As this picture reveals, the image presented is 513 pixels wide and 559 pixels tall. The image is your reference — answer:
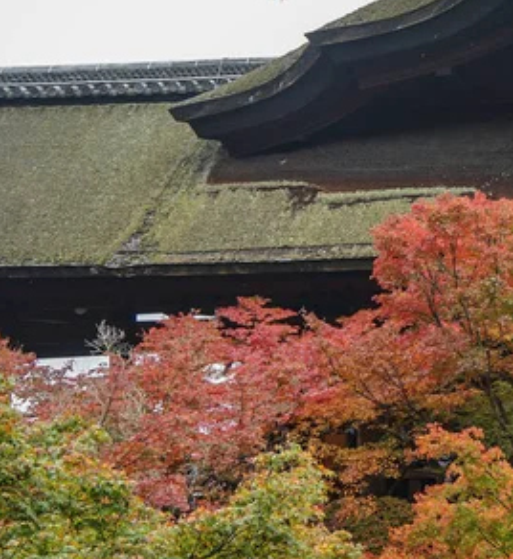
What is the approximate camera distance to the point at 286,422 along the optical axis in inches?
328

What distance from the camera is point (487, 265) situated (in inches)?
300

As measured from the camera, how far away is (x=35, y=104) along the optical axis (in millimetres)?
17746

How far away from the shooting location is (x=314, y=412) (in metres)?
8.27

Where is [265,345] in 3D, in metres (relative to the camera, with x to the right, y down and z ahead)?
(0.06, 0.47, 8.79)

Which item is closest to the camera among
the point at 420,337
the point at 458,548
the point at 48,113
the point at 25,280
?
the point at 458,548

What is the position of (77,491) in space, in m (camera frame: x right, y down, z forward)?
(-0.76, 0.90, 5.36)

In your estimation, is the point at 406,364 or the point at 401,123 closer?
the point at 406,364

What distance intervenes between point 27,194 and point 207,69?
5434 millimetres

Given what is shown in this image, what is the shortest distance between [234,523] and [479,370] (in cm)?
301

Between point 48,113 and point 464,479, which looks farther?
point 48,113

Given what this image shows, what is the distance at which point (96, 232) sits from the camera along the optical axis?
1294 centimetres

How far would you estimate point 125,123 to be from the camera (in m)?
16.8

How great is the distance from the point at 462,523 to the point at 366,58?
7380 mm

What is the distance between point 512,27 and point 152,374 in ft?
20.6

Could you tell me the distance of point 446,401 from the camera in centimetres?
789

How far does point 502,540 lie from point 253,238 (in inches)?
215

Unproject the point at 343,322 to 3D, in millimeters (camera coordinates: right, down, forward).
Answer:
(632, 310, 8810)

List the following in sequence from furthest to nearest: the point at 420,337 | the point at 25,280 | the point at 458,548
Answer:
the point at 25,280 > the point at 420,337 > the point at 458,548

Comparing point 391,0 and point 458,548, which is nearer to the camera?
point 458,548

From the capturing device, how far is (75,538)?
5.18 metres

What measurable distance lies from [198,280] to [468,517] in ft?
18.2

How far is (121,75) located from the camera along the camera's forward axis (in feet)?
59.8
